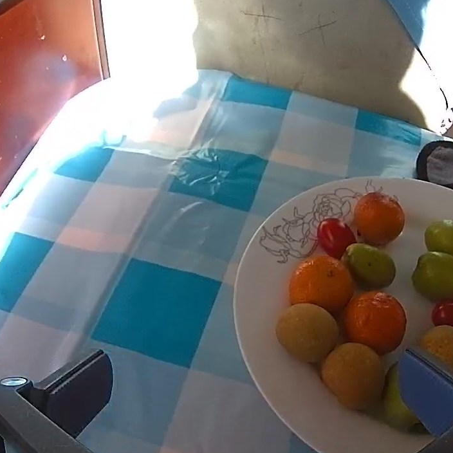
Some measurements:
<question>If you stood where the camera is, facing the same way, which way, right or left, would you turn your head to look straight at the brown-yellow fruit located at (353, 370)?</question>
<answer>Right</answer>
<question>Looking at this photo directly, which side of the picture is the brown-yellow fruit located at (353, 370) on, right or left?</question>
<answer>Right</answer>
